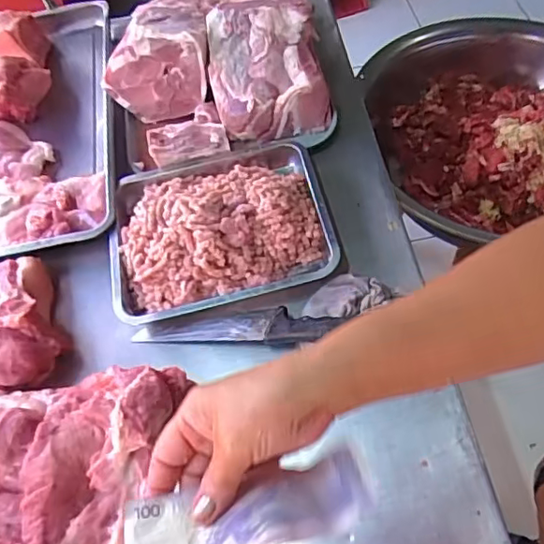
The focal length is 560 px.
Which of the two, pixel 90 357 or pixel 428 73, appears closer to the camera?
pixel 90 357

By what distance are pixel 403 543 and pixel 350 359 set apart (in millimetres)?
347

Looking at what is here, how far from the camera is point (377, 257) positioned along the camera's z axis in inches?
30.33

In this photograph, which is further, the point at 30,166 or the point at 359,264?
the point at 30,166

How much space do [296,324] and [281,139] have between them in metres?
0.350

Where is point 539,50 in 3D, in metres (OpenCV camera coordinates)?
(0.611, -0.507, 1.231)

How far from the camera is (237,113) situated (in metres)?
0.891

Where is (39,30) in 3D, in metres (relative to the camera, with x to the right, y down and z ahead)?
(-0.444, -0.465, 1.108)

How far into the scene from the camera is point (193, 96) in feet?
3.012

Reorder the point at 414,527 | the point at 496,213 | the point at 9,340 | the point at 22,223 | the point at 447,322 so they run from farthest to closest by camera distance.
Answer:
the point at 496,213, the point at 22,223, the point at 9,340, the point at 414,527, the point at 447,322

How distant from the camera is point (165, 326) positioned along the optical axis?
0.753 metres

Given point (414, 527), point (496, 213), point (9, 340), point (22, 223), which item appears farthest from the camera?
point (496, 213)

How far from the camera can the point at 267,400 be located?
1.109 feet

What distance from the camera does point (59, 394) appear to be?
0.685 meters

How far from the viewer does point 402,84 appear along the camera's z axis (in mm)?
1206

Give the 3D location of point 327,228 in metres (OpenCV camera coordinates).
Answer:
(0.076, -0.059, 0.763)

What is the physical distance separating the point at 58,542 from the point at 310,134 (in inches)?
25.48

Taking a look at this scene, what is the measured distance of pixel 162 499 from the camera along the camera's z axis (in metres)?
0.370

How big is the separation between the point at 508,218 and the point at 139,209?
61.6cm

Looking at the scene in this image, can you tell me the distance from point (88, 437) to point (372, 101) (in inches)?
35.39

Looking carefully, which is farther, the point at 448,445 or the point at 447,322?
the point at 448,445

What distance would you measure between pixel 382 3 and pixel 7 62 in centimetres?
168.2

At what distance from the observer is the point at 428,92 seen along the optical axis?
119.2 centimetres
